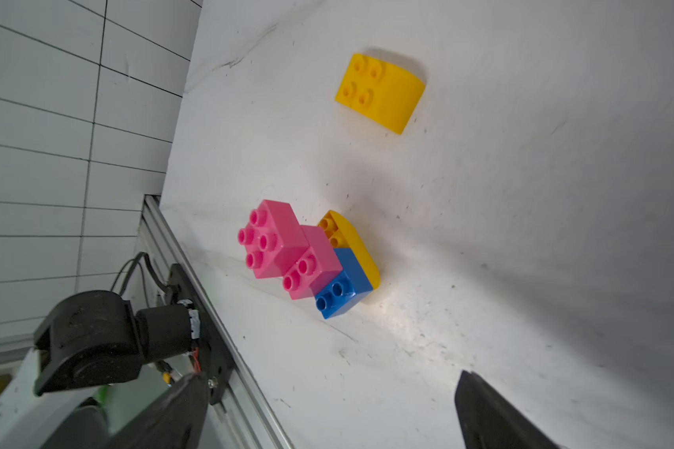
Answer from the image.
From the wrist camera's point of view, how high or low is the pink plastic cube seen at column 317, row 267 relative to the gripper's aim? A rough figure will do. Answer in a sentence.
In the eye-in-hand camera, the up/down gap between the gripper's aim and the pink plastic cube seen at column 317, row 267 is 5mm up.

What advance is still needed to bring the fingertips level with the pink plastic cube seen at column 317, row 267? A rough figure will do. Answer in a sentence.
The approach depth from the fingertips to the pink plastic cube seen at column 317, row 267 is about 67mm.

For alignment with the pink plastic cube seen at column 317, row 267, what lateral step should the arm take? A rough figure will do. Answer in a sentence.
The left/right gap between the gripper fingers and the pink plastic cube seen at column 317, row 267 measures 9mm left.

